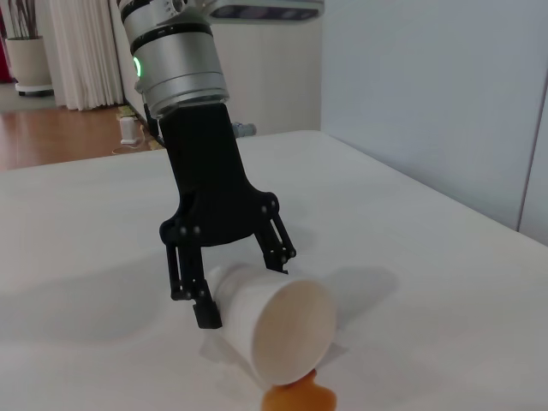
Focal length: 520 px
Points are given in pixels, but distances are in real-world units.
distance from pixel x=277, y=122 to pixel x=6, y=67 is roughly 3.16 meters
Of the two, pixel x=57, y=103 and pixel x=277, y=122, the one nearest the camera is pixel x=277, y=122.
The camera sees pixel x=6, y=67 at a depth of 3.57 meters.
